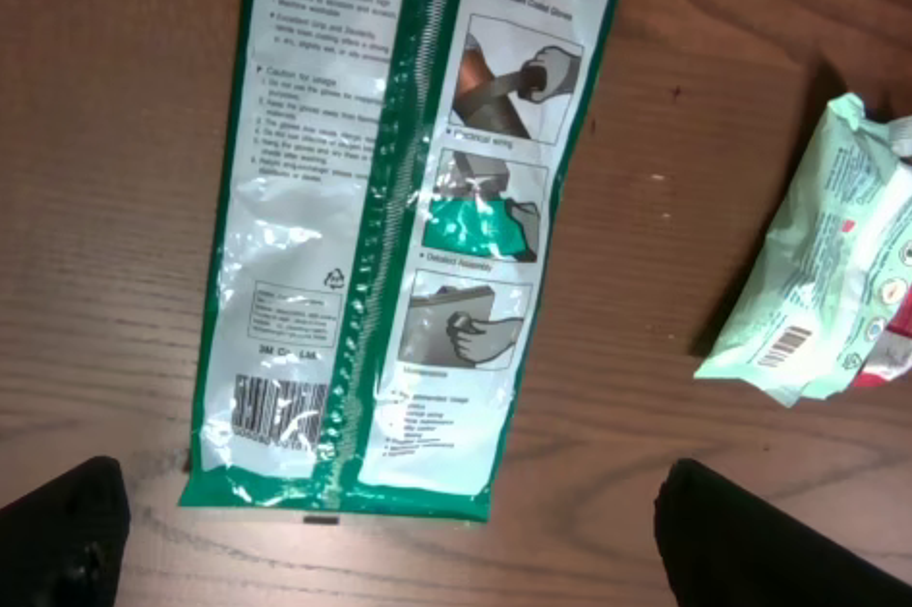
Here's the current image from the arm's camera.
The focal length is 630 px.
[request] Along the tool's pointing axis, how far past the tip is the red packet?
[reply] Approx. 7.0 in.
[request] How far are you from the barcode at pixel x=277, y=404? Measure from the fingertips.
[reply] Approx. 6.5 in.
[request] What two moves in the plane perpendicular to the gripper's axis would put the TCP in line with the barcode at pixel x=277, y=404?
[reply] Left 1.7 in, then down 3.5 in.
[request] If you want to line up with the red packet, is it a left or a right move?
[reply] Right.
